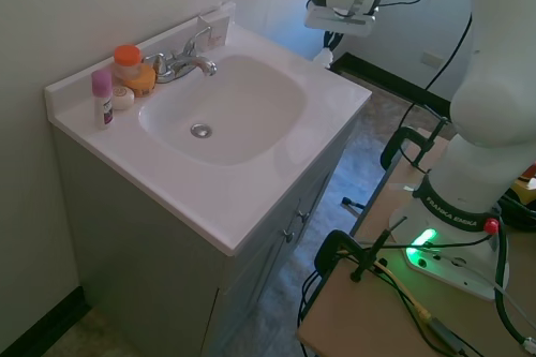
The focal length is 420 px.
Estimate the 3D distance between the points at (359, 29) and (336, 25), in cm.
6.9
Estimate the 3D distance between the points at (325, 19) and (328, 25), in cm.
2.1
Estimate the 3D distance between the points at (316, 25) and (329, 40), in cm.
7.3
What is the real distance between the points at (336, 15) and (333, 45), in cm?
11.4
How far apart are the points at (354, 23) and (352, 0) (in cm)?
19.5
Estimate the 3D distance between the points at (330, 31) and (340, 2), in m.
0.218
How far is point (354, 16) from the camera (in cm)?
117.4
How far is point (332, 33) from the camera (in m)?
1.236
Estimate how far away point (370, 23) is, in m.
1.185
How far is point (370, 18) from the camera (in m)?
1.169
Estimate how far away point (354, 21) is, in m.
1.194
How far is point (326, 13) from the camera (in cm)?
117.9
